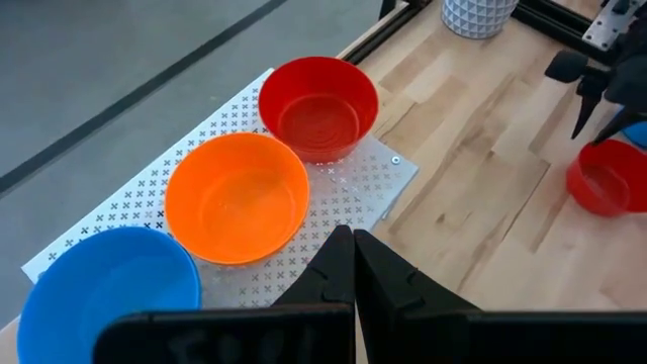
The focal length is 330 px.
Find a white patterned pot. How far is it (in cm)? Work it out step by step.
Pixel: (475, 18)
Edges: (442, 19), (509, 19)
Apparent span = 509 - 442 = 67 px
Real span ≈ 12.0 cm
Depth = focal length × real span / apparent span = 330 × 12.0 / 67 = 59.1 cm
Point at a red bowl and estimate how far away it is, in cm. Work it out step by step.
Pixel: (317, 100)
Edges: (277, 70), (361, 139)
Apparent span = √((361 - 277)² + (139 - 70)²) = 109 px
Real span ≈ 11.3 cm
Depth = focal length × real span / apparent span = 330 × 11.3 / 109 = 34.2 cm
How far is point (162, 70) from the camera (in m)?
1.69
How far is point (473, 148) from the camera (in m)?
0.53
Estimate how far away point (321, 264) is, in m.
0.08
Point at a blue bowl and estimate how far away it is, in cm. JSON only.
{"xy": [124, 273], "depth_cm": 27.7}
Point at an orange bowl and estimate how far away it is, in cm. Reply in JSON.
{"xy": [239, 190], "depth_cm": 31.6}
